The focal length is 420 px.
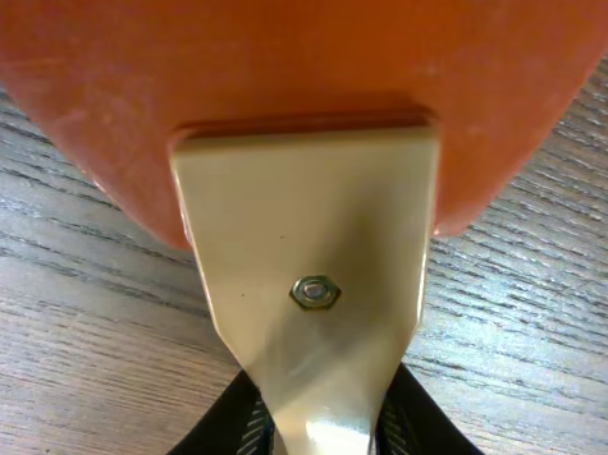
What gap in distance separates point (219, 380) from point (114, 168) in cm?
5.9

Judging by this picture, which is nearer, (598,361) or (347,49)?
(347,49)

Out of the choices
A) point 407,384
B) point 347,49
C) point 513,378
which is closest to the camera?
point 347,49

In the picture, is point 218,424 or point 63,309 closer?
point 218,424

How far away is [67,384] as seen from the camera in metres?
0.103

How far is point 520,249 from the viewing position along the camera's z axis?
0.252 ft

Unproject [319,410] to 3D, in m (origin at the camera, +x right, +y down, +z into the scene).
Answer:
(0.003, 0.036, 0.080)

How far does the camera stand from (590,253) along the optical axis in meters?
0.076

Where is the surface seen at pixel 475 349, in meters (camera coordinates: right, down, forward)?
(0.039, 0.027, 0.091)

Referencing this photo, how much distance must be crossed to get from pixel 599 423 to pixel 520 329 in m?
0.045

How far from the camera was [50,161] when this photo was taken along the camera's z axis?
7.3cm

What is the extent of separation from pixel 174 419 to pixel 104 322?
0.035 m

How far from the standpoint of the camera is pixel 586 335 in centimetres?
8.7

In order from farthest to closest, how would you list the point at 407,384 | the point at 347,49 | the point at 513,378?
the point at 513,378, the point at 407,384, the point at 347,49

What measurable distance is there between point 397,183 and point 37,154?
2.36 inches

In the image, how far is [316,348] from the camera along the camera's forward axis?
73 mm

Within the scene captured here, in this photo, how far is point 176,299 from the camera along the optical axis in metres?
0.087

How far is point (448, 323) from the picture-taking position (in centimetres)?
8.7

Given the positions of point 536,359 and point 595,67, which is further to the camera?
point 536,359

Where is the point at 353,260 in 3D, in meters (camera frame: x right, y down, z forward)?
(0.008, 0.005, 0.065)

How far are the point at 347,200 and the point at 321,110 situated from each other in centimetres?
1.3

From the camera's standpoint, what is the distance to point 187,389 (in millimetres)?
102

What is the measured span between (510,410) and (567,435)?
0.82 inches
